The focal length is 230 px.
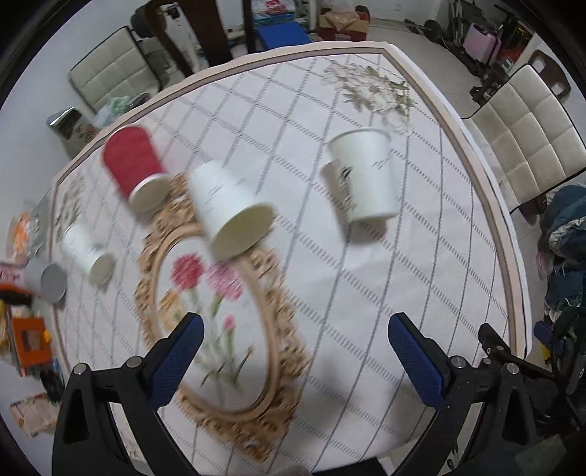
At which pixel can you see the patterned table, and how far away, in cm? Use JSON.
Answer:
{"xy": [366, 293], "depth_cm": 23.6}

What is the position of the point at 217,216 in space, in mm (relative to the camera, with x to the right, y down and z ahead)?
(-68, -28, 190)

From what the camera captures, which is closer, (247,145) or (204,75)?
(247,145)

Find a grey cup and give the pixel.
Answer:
(45, 280)

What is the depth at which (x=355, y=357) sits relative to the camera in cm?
22.4

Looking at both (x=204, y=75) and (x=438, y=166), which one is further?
(x=204, y=75)

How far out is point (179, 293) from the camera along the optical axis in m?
0.248

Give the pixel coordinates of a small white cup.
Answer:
(87,252)

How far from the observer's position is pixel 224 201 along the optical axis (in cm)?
19.3

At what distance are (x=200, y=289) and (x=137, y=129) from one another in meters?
0.239

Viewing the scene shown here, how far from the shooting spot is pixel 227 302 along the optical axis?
0.799ft

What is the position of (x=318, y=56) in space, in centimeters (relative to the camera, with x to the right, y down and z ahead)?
(4.4, -35.6, 30.4)

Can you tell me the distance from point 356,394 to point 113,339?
356mm

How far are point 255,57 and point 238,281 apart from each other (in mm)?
407

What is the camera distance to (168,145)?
287 mm

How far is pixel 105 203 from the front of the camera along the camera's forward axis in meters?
0.281

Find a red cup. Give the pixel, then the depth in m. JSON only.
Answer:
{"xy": [137, 167], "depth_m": 0.214}

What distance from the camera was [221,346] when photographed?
23.5 cm

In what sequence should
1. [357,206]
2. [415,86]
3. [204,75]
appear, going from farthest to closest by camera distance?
[204,75] > [415,86] > [357,206]

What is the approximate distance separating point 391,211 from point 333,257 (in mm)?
81

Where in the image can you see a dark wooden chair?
(205, 29)

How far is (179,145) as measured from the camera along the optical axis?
0.285 metres
